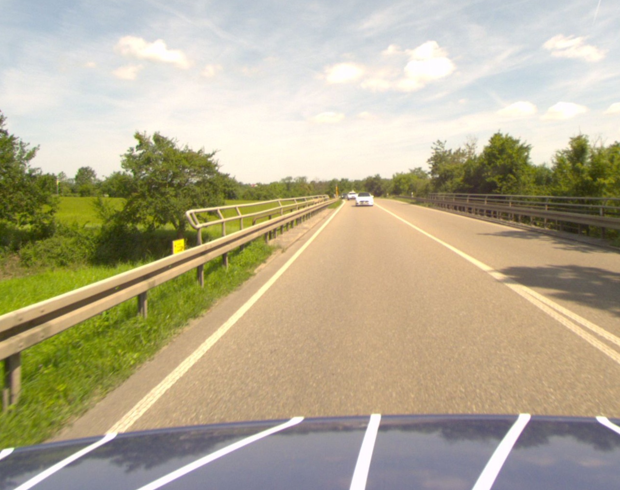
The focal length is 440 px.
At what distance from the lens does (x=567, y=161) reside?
116 feet

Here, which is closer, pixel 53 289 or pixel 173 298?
pixel 173 298

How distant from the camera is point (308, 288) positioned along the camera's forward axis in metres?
7.99

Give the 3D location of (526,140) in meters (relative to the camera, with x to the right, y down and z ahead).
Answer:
(18.49, -8.71, 34.06)

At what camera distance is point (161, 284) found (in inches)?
242

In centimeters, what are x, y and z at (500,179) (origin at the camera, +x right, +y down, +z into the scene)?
(1565, -523, 3343)

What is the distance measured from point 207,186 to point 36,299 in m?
28.3

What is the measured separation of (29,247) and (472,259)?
35778 millimetres

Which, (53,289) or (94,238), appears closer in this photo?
(53,289)

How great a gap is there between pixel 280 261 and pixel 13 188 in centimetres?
3117

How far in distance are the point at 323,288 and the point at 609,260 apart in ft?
23.0

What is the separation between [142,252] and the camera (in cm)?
3581

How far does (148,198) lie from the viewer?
31.1 meters

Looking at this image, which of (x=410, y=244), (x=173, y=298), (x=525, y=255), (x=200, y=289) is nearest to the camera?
(x=173, y=298)

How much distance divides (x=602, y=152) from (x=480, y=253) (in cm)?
2477

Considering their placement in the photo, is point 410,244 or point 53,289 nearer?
point 53,289

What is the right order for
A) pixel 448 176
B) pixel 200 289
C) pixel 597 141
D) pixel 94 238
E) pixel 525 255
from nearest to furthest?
pixel 200 289 < pixel 525 255 < pixel 597 141 < pixel 94 238 < pixel 448 176

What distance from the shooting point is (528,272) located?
8.26 meters

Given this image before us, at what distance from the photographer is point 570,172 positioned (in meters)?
32.2

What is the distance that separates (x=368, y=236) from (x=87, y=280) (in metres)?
8.90

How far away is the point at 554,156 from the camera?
36190 mm

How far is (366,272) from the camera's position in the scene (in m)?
9.06

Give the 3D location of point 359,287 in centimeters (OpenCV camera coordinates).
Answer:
(93, 72, 770)
